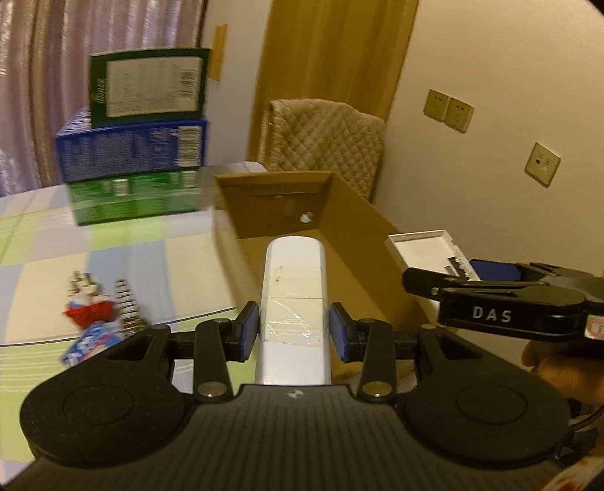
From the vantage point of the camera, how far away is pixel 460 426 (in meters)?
0.04

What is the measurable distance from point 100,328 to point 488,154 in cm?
92.1

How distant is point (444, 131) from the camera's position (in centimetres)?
73.2

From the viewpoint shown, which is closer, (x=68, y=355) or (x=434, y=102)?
(x=68, y=355)

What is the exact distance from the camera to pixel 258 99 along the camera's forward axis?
0.66 m

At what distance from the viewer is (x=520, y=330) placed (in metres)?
0.10

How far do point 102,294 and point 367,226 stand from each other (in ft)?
1.37

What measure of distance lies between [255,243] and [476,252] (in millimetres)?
651

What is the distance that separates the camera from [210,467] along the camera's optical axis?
3.7 centimetres

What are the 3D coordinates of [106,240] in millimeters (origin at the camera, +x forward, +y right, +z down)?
(424, -340, 0)

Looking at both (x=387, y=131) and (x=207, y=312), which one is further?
(x=387, y=131)

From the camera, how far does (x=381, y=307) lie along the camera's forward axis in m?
0.42

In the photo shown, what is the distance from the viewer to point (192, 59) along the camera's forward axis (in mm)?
356

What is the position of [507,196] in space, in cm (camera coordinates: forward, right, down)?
(60.5, 57.7, -12.0)

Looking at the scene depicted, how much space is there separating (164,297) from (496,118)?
2.858ft

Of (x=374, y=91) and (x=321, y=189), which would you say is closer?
(x=321, y=189)

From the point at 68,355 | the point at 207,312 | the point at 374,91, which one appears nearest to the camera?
the point at 68,355

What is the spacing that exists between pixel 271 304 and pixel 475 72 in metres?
0.86

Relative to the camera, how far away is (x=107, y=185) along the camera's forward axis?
1.357 ft

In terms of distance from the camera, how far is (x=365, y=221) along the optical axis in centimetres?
42.9

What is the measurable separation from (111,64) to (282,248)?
401 mm

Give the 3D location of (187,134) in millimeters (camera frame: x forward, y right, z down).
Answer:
(431, -184, -180)

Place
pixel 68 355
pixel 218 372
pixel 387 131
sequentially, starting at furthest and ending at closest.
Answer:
pixel 387 131, pixel 68 355, pixel 218 372
